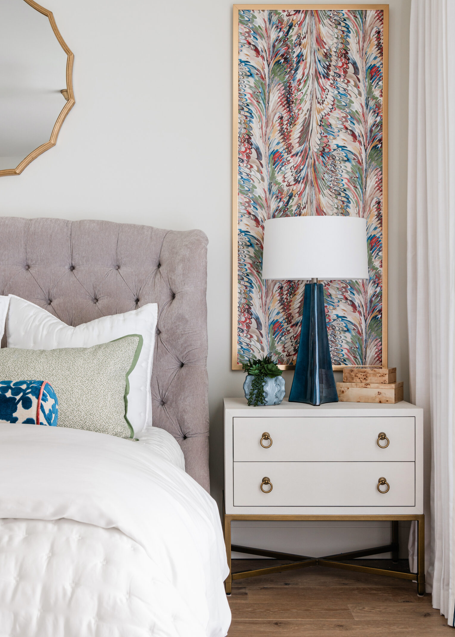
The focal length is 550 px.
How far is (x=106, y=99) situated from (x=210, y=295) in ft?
3.05

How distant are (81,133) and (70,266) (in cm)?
59

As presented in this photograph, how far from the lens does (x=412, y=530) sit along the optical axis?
2125 mm

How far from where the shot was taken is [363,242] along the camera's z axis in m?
2.07

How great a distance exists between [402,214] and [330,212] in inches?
12.4

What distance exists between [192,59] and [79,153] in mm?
615

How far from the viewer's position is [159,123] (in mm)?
2289

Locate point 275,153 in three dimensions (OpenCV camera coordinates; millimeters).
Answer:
(200, -695, 2303)

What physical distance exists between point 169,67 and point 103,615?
209 cm

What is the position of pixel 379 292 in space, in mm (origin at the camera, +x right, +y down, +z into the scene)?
(641, -109, 2315)

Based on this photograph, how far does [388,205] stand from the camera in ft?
7.63

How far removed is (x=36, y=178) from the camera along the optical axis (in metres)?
2.31

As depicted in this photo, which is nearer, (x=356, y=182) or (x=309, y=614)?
(x=309, y=614)

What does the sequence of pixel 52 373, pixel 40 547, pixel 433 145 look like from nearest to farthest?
pixel 40 547 → pixel 52 373 → pixel 433 145

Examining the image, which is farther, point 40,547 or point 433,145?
point 433,145

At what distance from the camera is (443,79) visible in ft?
6.15

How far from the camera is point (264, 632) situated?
1.72 m

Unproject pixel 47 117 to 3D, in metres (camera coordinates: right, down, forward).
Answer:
(-0.75, -0.84, 2.28)

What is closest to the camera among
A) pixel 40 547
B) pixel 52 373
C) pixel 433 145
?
pixel 40 547

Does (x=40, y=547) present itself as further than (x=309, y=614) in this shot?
No

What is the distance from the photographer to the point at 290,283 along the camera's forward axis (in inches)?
90.9

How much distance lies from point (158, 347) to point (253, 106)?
108 cm

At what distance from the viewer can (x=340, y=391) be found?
2134 mm
